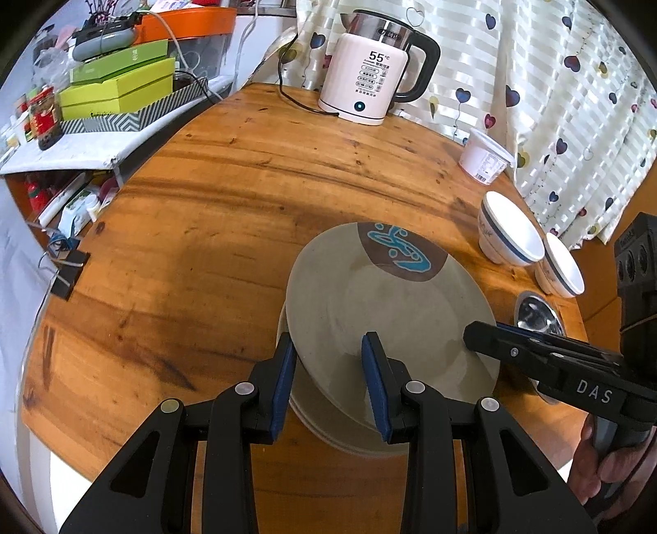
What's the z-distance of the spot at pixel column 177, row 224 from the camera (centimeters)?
It's about 19.6cm away.
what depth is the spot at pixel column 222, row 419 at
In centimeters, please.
I'd say 6.1cm.
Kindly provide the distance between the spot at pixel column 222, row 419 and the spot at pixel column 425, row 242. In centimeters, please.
Roughly 17.7cm.
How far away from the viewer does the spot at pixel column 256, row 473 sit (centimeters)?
Roughly 11.3cm.
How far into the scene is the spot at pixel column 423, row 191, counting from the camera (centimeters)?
32.8cm or so.
